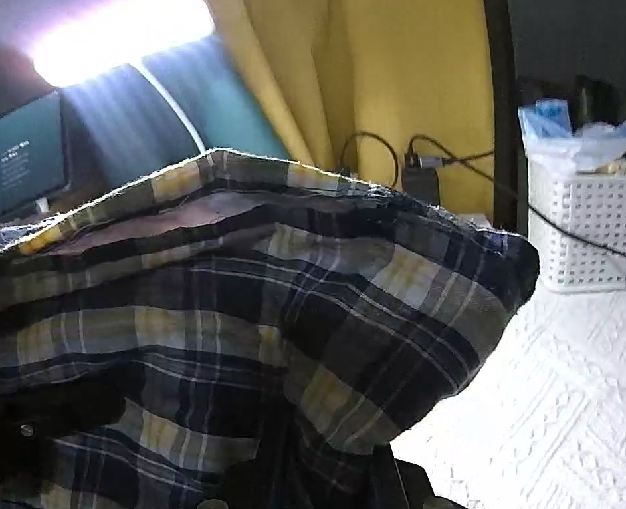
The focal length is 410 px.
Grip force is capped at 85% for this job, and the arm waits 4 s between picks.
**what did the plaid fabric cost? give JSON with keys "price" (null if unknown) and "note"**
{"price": null, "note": "can't tell the price from a photo"}

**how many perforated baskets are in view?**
just one

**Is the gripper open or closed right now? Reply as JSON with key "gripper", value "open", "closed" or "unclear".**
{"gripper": "unclear"}

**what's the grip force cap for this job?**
85%

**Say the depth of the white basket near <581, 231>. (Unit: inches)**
11.6

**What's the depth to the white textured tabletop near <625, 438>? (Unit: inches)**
7.1

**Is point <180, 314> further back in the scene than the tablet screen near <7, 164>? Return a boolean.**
false

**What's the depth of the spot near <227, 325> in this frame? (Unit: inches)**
4.9

